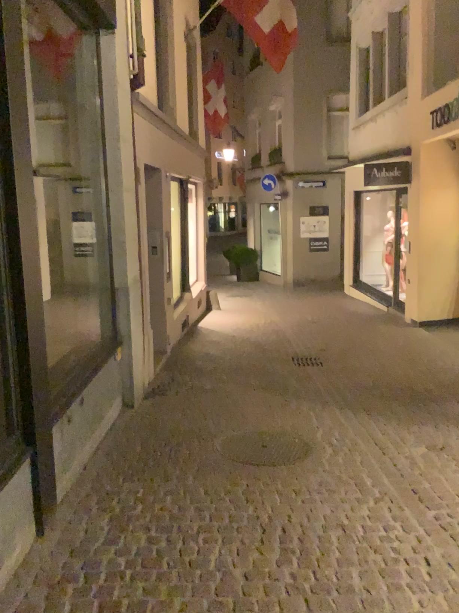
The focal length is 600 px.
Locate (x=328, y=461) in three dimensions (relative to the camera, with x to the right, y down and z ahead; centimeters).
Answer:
(67, 105, 409)

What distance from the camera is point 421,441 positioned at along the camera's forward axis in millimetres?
4397

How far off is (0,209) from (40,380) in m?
0.84

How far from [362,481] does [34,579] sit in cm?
201

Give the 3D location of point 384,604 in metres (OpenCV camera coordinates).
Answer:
(0.64, 1.23, 2.51)

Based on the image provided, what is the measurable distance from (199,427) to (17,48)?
306 cm

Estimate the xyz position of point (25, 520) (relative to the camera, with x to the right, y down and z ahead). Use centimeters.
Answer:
(-99, 104, 294)

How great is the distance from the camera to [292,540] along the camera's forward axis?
3029mm

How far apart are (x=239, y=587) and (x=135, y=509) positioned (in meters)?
0.94

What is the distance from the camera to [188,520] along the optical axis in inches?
128

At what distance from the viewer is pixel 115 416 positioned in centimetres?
496

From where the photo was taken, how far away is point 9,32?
269cm

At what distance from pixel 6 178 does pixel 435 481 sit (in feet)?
9.84

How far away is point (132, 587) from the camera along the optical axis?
8.60 ft

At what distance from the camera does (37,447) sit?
9.79 feet

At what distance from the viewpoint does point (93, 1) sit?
162 inches

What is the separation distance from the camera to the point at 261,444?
4377 millimetres

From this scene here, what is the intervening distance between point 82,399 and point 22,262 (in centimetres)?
149
